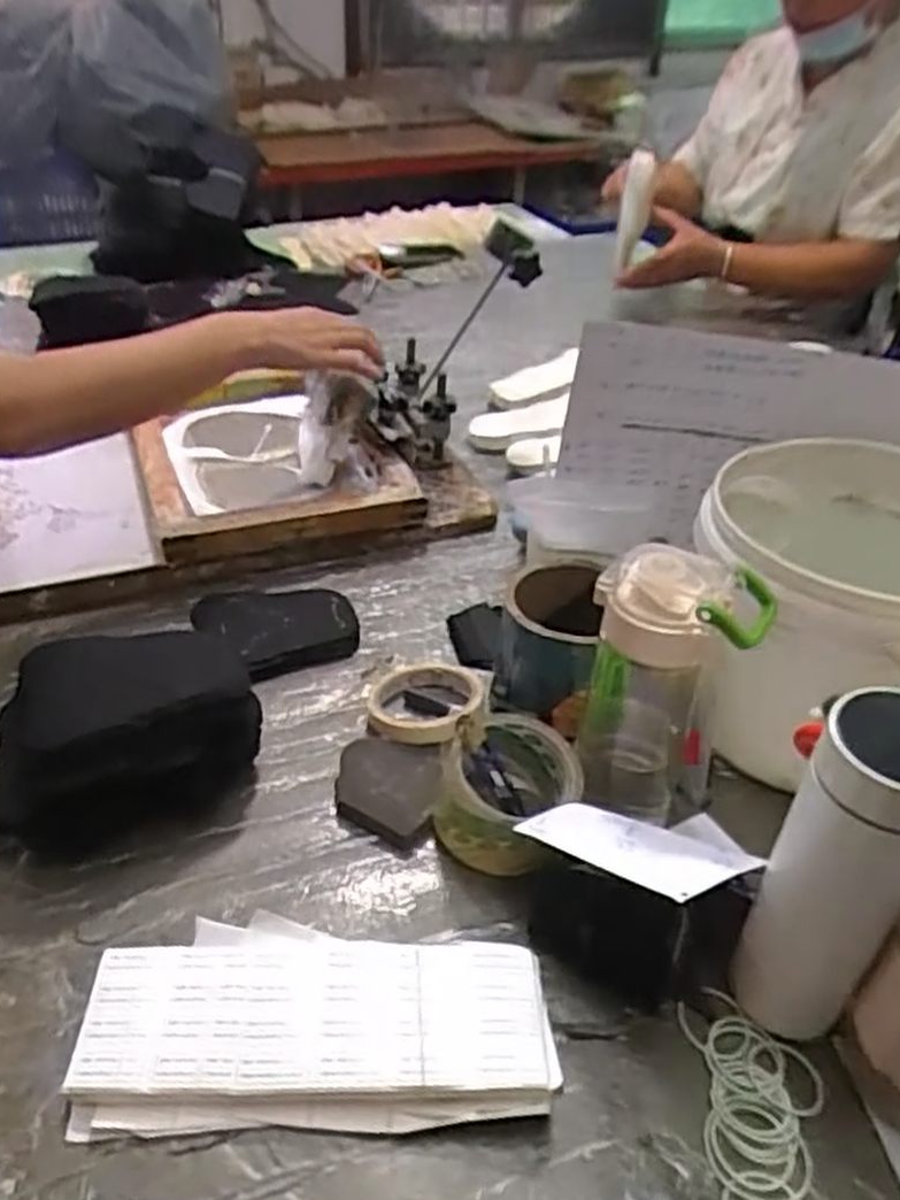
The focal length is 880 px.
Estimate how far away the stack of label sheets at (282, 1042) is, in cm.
50.8
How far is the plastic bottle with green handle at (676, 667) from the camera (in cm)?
58.1
